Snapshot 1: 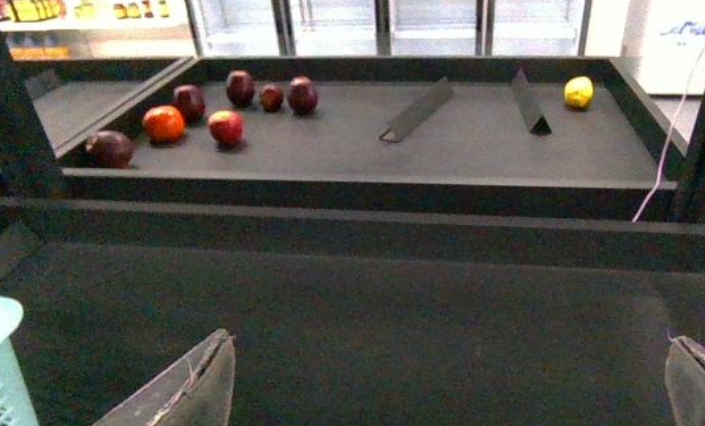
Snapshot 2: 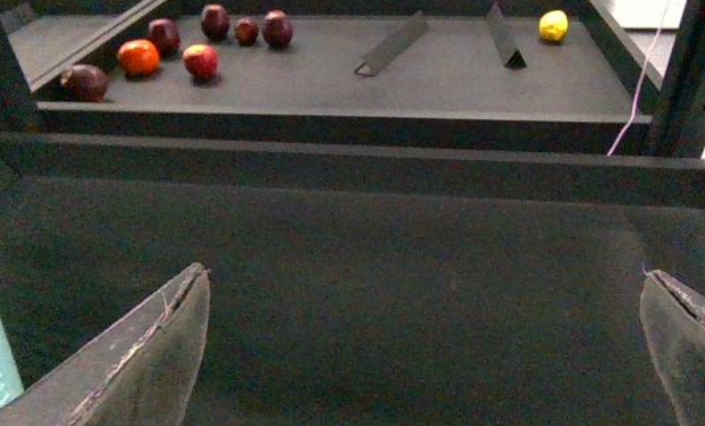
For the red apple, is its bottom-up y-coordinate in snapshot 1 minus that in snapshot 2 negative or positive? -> negative
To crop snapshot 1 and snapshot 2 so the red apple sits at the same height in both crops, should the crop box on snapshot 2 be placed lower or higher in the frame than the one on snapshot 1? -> higher
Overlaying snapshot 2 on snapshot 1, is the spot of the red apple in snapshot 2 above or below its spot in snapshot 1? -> above
